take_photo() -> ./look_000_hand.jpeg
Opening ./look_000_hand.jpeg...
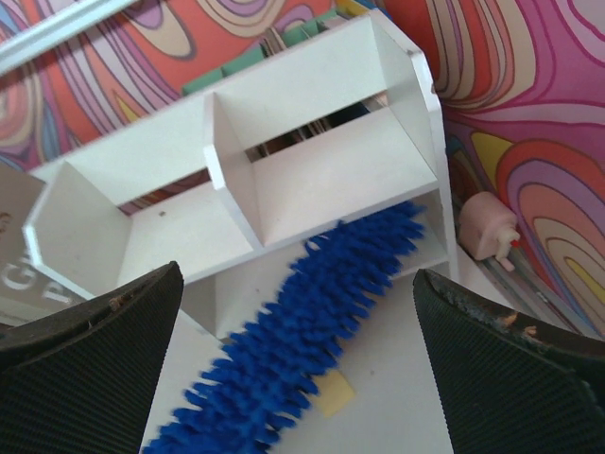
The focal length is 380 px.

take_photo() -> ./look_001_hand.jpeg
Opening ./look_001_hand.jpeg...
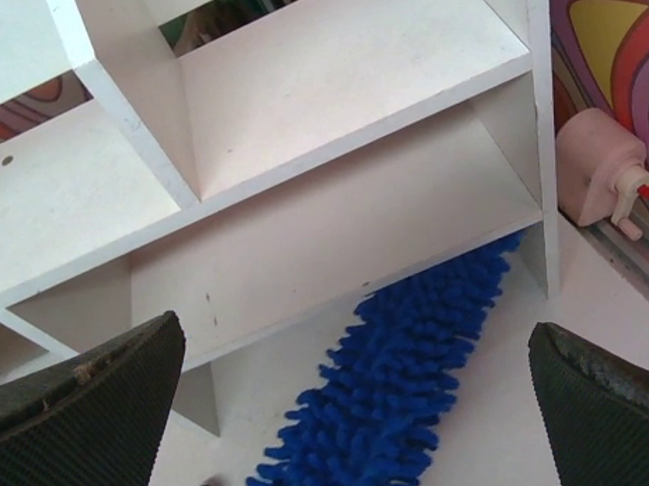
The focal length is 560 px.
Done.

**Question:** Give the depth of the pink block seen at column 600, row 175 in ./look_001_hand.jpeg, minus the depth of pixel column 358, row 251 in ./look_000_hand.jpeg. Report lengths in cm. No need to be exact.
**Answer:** 8 centimetres

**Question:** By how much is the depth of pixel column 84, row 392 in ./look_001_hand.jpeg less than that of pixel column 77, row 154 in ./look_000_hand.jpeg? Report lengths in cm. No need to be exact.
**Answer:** 32 centimetres

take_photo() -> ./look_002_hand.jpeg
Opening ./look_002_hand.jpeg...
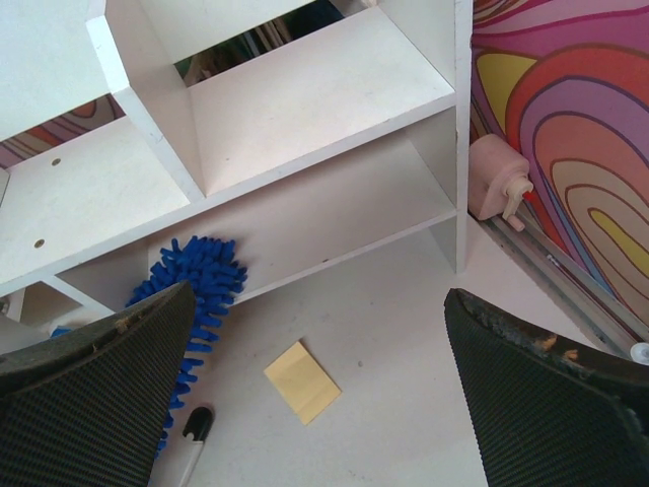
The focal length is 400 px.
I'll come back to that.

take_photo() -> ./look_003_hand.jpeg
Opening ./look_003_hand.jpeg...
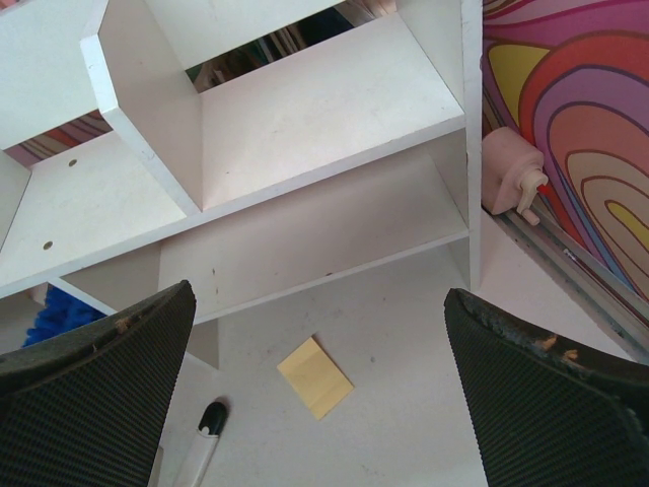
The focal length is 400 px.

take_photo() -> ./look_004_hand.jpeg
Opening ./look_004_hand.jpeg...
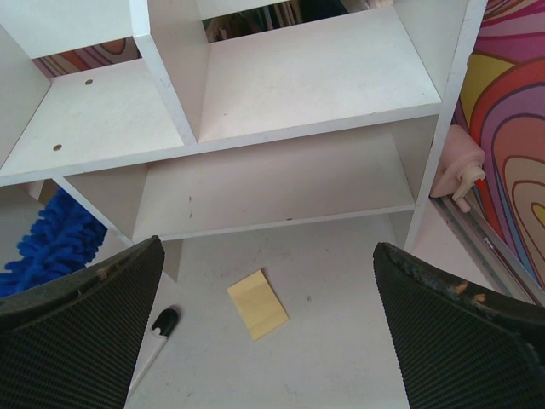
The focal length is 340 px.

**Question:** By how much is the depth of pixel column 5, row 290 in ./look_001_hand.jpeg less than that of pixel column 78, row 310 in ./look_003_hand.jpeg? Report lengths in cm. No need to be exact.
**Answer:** 5 centimetres

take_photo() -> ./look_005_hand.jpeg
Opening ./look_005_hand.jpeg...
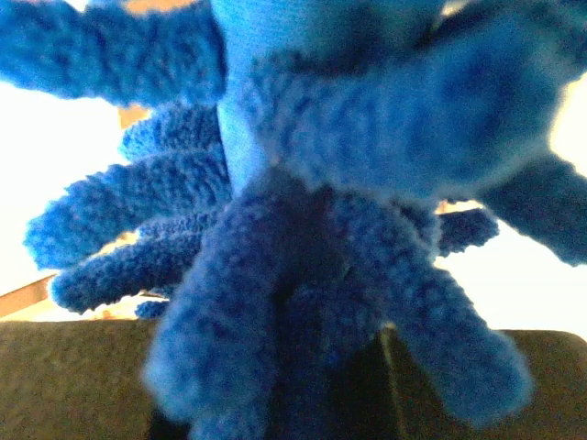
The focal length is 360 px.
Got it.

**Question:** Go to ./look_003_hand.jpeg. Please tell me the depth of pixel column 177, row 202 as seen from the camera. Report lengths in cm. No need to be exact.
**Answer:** ~26 centimetres

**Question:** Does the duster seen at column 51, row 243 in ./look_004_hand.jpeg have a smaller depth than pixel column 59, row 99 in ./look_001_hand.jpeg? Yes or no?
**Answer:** yes

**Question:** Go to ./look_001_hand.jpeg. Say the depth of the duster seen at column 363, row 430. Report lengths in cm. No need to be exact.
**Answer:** ~33 centimetres

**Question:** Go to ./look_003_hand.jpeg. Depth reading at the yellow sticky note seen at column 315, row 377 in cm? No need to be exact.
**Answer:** ~44 centimetres

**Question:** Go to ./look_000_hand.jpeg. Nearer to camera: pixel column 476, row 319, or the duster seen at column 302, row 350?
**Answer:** pixel column 476, row 319

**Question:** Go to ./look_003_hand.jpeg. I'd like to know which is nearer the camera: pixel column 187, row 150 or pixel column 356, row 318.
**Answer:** pixel column 187, row 150

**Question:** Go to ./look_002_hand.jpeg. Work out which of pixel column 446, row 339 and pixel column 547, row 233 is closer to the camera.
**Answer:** pixel column 446, row 339

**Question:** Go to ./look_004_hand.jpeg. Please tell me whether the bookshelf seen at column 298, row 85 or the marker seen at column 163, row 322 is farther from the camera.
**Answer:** the marker

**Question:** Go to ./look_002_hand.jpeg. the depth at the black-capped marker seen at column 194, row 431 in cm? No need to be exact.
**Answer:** ~43 centimetres

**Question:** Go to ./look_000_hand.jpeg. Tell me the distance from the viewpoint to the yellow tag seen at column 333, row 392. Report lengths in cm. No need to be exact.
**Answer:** ~51 centimetres

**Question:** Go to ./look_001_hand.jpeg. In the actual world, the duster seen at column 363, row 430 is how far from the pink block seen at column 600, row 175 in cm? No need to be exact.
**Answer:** ~29 centimetres

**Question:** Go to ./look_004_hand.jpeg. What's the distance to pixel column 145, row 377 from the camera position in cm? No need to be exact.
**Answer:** ~41 centimetres

